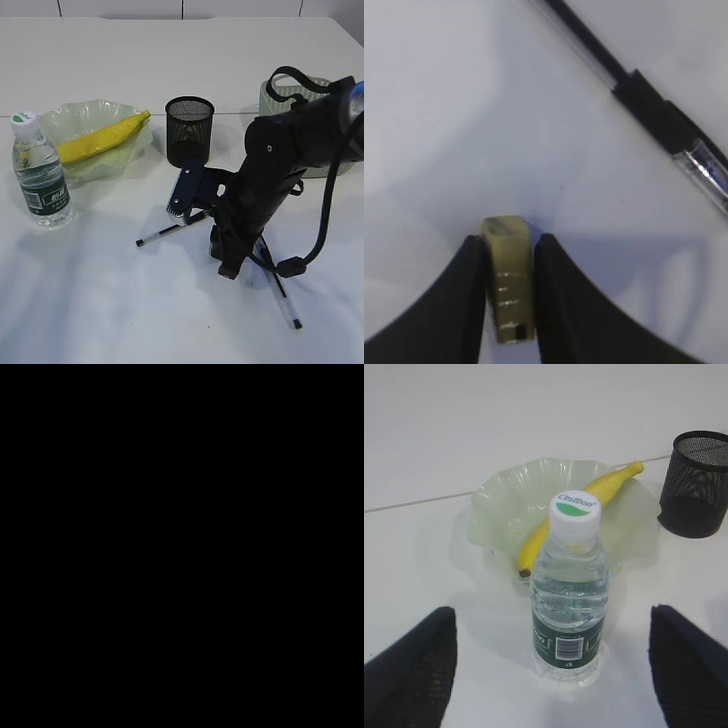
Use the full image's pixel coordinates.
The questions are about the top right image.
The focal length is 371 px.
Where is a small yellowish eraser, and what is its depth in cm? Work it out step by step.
Location: (508, 288)
Edge pixels: (503, 216), (521, 341)
Apparent span = sqrt((521 - 503)**2 + (341 - 216)**2) = 126 px
Physical span ~ 3.6 cm
Depth = focal length * physical span / apparent span = 371 * 3.6 / 126 = 10.6 cm
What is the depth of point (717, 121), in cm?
13.1
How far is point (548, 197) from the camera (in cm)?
12.5
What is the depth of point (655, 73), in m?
0.126
